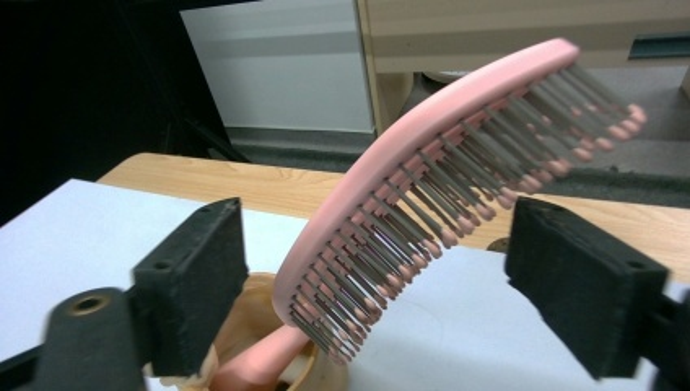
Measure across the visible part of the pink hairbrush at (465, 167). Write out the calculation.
True size ≈ 8.5 cm
Endpoints: (278, 315), (585, 73)
Apparent size = √((585 - 278)² + (315 - 73)²) = 391 px
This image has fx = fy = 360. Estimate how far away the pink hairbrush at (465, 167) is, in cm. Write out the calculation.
Depth = focal length × true size / apparent size = 360 × 8.5 / 391 = 7.8 cm
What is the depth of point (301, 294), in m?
0.09
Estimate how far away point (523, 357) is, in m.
0.21
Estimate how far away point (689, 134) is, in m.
1.26
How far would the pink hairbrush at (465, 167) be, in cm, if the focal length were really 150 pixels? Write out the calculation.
Depth = focal length × true size / apparent size = 150 × 8.5 / 391 = 3.3 cm
